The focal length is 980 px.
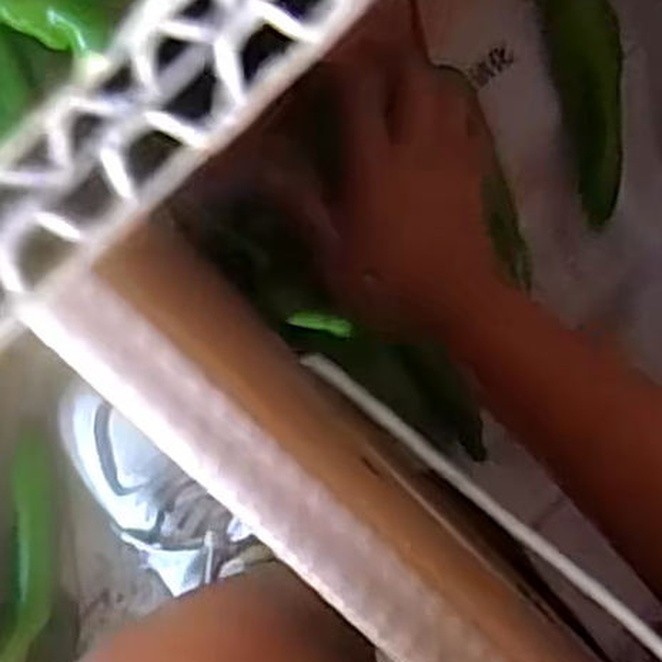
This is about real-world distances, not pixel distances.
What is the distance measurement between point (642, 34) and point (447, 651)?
0.46 m

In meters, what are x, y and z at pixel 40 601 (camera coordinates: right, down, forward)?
(-0.183, 0.168, 0.640)

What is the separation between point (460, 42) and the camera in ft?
1.94

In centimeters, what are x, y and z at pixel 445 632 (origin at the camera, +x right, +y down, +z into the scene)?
(2.8, 7.3, 25.5)

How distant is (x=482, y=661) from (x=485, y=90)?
42.0 cm

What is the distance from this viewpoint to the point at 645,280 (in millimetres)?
631

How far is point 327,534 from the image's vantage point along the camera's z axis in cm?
24.4

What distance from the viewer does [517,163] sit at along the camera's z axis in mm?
617

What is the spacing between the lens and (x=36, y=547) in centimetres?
62.9

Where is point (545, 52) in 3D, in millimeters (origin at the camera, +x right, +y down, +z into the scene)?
(133, -173, 593)

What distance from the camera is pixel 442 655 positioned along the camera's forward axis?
25.5cm

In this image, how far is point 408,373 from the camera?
0.54m

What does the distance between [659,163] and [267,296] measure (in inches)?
11.04

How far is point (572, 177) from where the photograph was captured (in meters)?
0.61

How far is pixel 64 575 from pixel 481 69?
1.382ft

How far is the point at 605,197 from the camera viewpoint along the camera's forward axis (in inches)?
23.26
